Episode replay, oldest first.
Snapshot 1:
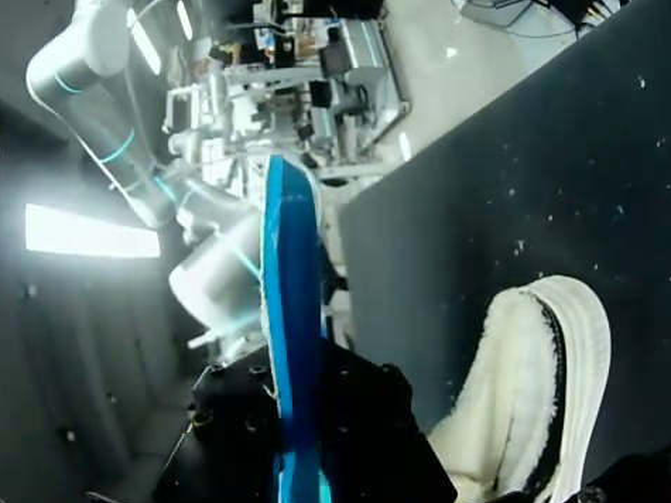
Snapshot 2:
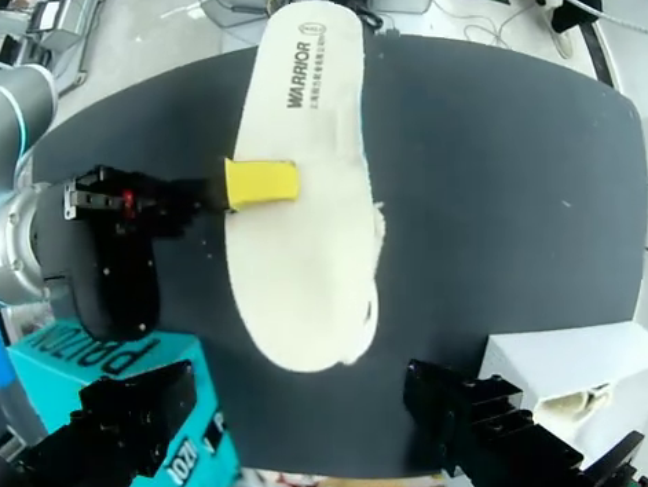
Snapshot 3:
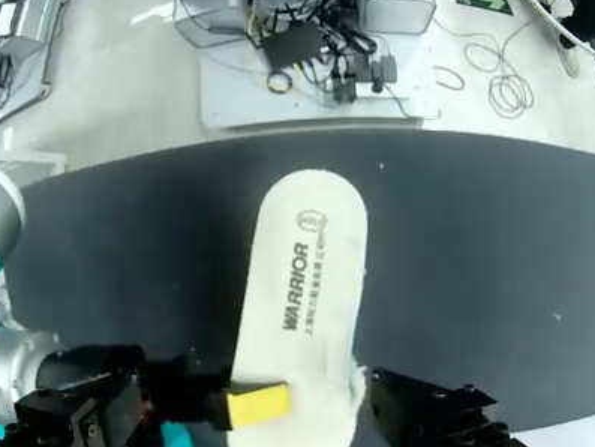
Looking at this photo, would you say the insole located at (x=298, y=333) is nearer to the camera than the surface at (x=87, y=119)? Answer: yes
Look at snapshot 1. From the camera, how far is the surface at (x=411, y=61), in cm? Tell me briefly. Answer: Maybe 144 centimeters.
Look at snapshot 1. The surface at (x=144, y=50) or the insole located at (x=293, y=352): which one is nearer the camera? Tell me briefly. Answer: The insole located at (x=293, y=352), by the look of it.
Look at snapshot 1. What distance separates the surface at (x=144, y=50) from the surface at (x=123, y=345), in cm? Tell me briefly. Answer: Roughly 386 centimeters.
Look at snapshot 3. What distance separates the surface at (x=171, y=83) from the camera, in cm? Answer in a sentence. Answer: It's 111 centimeters away.
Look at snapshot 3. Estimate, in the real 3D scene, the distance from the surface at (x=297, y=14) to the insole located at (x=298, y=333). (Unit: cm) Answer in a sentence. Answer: They're about 105 centimeters apart.
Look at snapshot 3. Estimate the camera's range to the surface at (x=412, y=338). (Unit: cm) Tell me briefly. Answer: Roughly 33 centimeters from the viewpoint.
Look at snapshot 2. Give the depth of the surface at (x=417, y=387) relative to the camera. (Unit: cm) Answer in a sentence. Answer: It's about 9 centimeters away.
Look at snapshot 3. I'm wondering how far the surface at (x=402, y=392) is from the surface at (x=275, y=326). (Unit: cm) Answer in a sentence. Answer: It's about 11 centimeters.
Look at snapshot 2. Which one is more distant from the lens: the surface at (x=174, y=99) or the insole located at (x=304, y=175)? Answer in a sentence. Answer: The surface at (x=174, y=99) is deeper.
